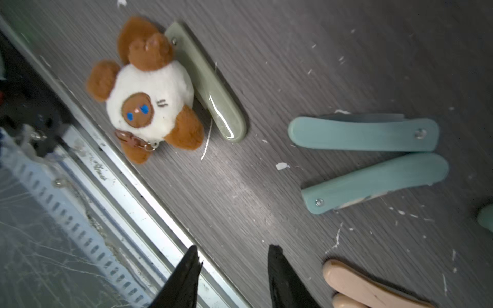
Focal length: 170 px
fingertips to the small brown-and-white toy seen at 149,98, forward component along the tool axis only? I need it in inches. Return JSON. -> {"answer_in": 2.4}
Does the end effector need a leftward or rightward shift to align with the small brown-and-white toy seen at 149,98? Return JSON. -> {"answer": "left"}
